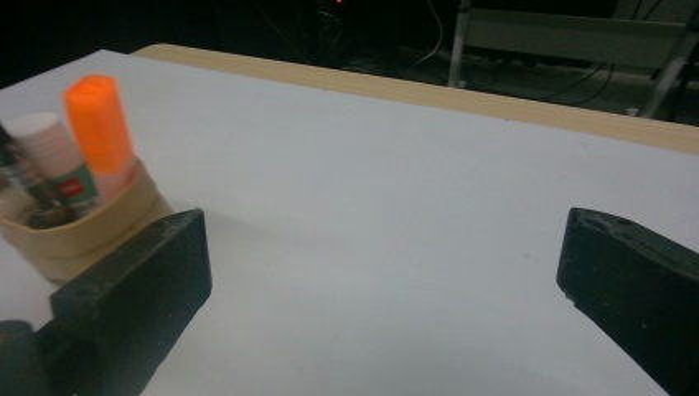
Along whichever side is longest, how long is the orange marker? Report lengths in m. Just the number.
0.056
